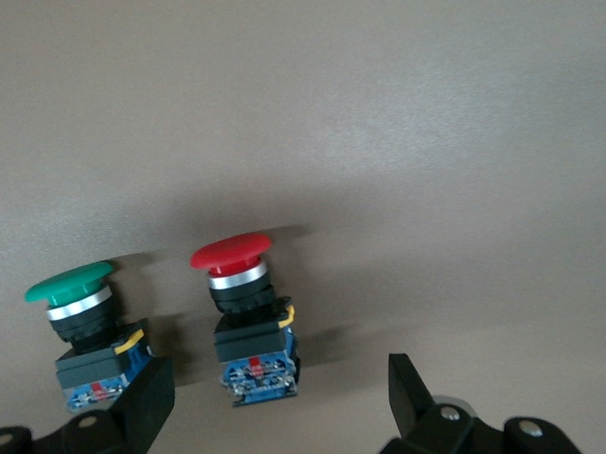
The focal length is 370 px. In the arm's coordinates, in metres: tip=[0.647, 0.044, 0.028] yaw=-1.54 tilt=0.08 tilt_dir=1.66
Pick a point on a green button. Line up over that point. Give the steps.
Green button: at (68, 288)
Where the gripper would land: (284, 349)
Error right in the picture ≈ -0.109 m
Error up in the picture ≈ 0.028 m
Picture right, in the arm's axes = (cos(yaw), sin(yaw)) = (cos(-1.54), sin(-1.54)) = (0.031, -1.000)
Picture up, in the arm's axes = (-sin(yaw), cos(yaw)) = (1.000, 0.031)
Move = error right · picture right + error up · picture up = -0.109 · (0.031, -1.000) + 0.028 · (1.000, 0.031) = (0.025, 0.110) m
Target = tip + move = (0.647, 0.044) + (0.025, 0.110) = (0.672, 0.154) m
Distance to move = √(0.025² + 0.110²) = 0.113 m
Lined up before the move (within 0.02 m)? 0.113 ≥ 0.02, so no
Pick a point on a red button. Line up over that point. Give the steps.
Red button: at (232, 255)
Where the gripper would land: (284, 349)
Error right in the picture ≈ -0.025 m
Error up in the picture ≈ 0.046 m
Picture right, in the arm's axes = (cos(yaw), sin(yaw)) = (cos(-1.54), sin(-1.54)) = (0.031, -1.000)
Picture up, in the arm's axes = (-sin(yaw), cos(yaw)) = (1.000, 0.031)
Move = error right · picture right + error up · picture up = -0.025 · (0.031, -1.000) + 0.046 · (1.000, 0.031) = (0.045, 0.026) m
Target = tip + move = (0.647, 0.044) + (0.045, 0.026) = (0.692, 0.070) m
Distance to move = √(0.045² + 0.026²) = 0.052 m
Lined up before the move (within 0.02 m)? 0.052 ≥ 0.02, so no
